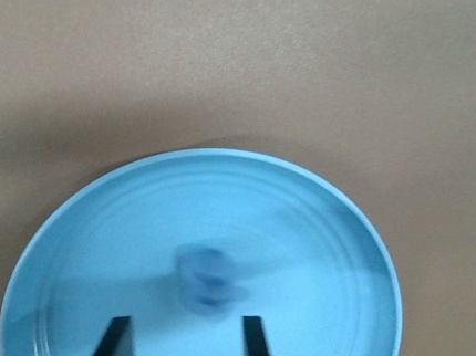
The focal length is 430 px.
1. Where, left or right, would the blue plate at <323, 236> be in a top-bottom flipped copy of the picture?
right
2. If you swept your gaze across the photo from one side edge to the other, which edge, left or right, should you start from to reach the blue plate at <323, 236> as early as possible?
right
